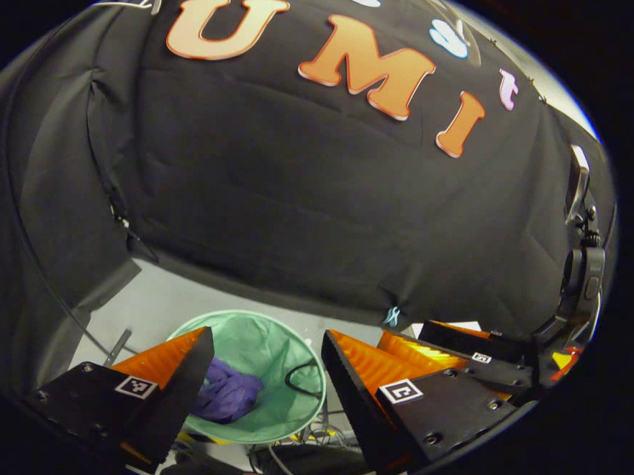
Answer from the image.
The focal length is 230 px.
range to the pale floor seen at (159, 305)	851 mm.
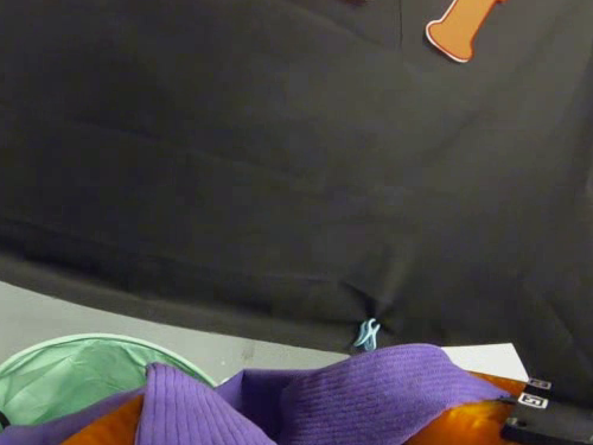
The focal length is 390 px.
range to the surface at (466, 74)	596 mm.
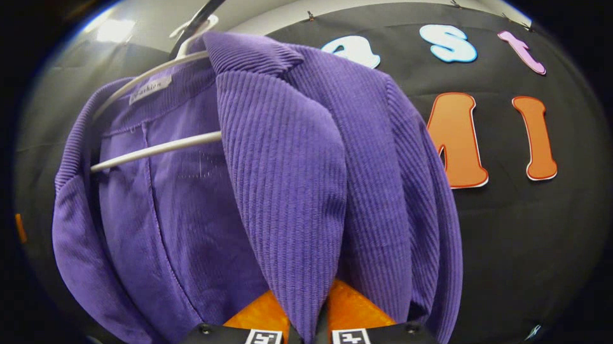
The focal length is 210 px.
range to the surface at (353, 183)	114 mm.
